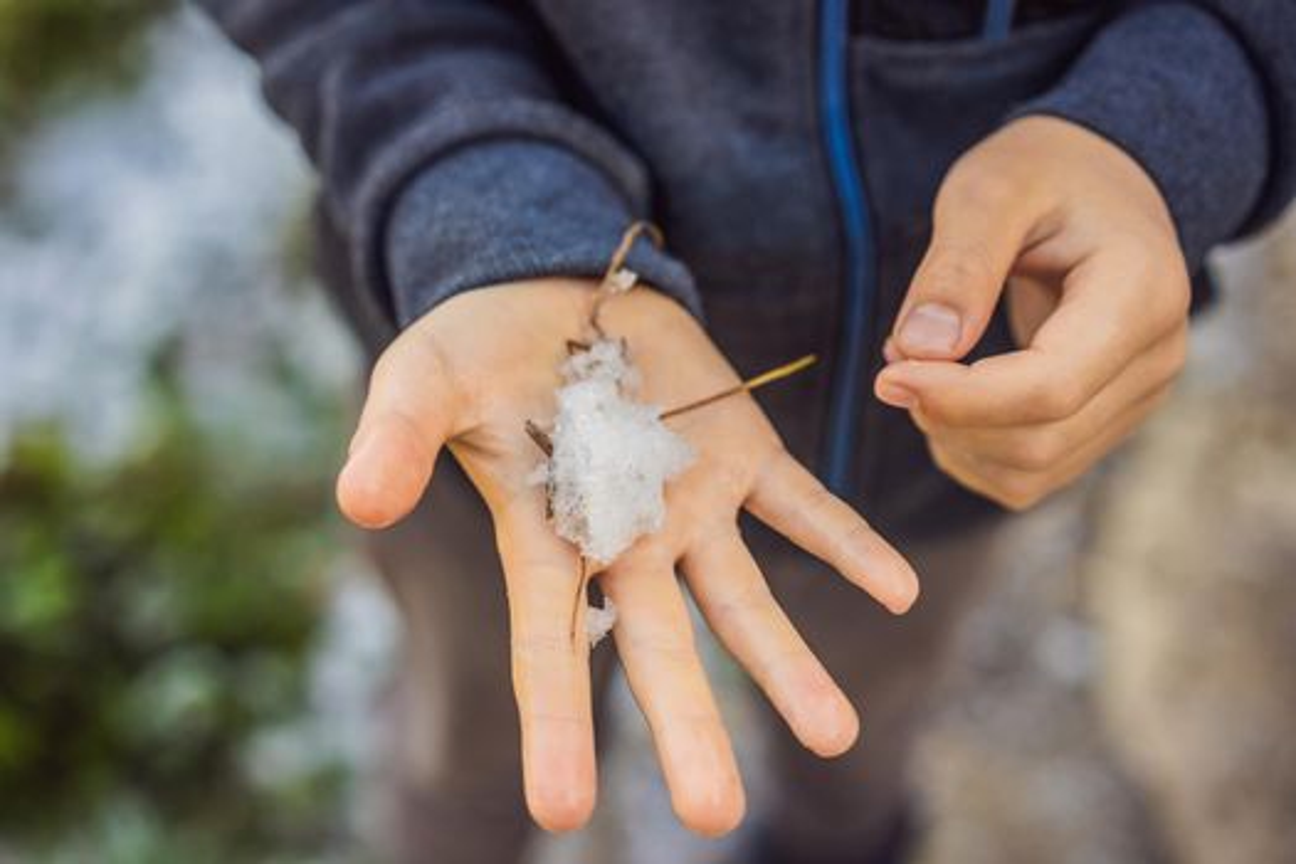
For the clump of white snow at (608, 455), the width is 3 cm.
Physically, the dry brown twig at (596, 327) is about 9 cm in length.
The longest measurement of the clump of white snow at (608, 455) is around 5 cm.
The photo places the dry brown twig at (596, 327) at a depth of 42 cm.
